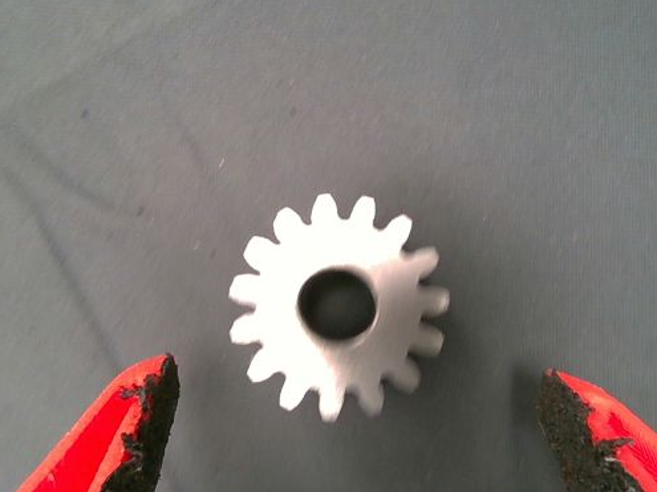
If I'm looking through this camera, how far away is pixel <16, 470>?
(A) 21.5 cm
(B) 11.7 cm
(B)
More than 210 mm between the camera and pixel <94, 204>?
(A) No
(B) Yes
(A)
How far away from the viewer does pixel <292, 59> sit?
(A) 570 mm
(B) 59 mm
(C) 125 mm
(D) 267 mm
(C)
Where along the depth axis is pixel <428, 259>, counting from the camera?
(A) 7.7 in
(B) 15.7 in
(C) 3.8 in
(C)
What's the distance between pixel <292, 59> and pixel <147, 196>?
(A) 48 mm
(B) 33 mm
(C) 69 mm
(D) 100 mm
(A)
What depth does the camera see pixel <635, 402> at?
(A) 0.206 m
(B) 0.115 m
(B)
